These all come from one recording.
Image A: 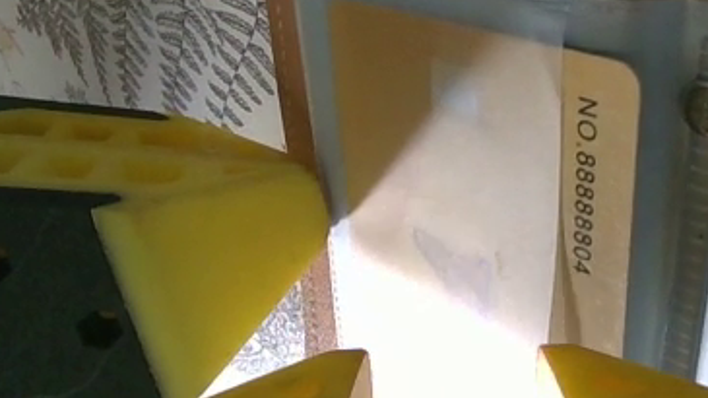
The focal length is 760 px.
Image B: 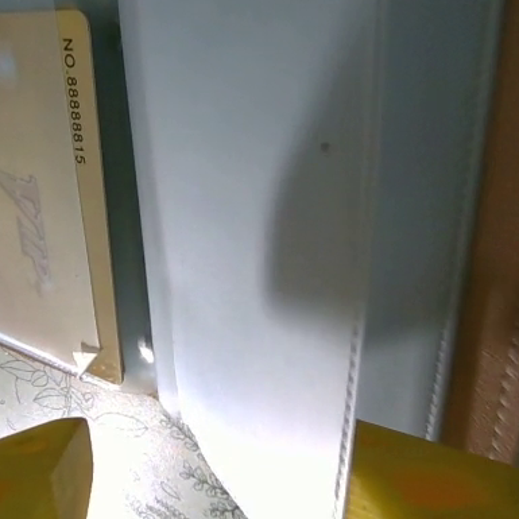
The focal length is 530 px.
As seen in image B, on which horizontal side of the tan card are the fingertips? Right
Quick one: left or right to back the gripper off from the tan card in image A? Left
